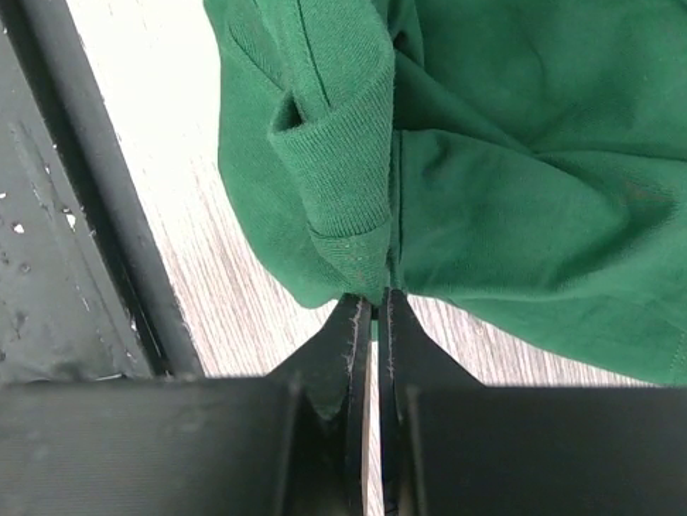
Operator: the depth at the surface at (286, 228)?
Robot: 21.1 centimeters
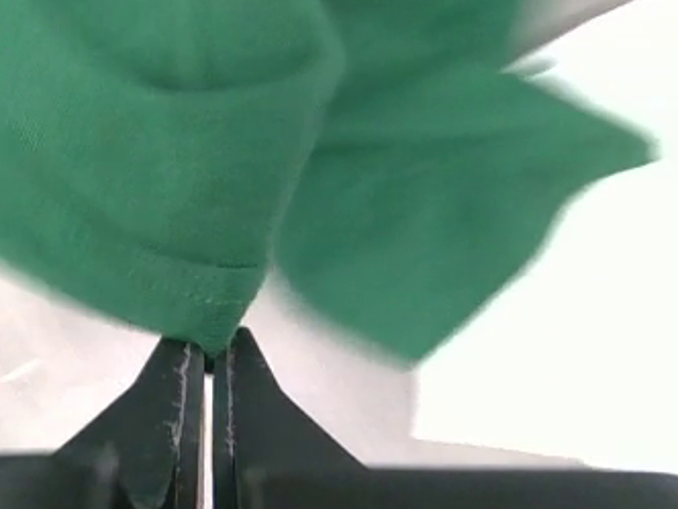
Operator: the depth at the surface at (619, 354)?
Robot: 39.6 centimeters
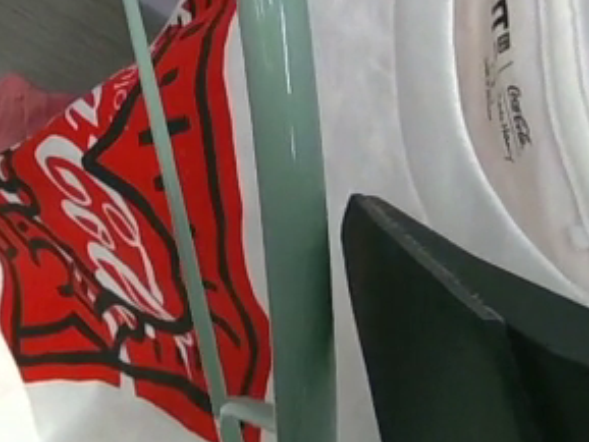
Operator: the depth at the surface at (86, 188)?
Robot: 35.1 centimeters
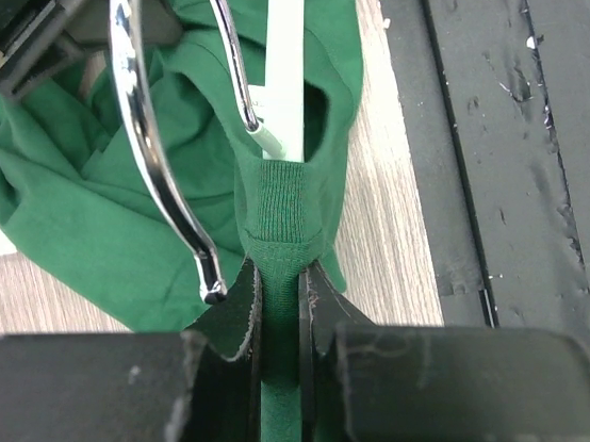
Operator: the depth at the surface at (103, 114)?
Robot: 33.0 centimeters
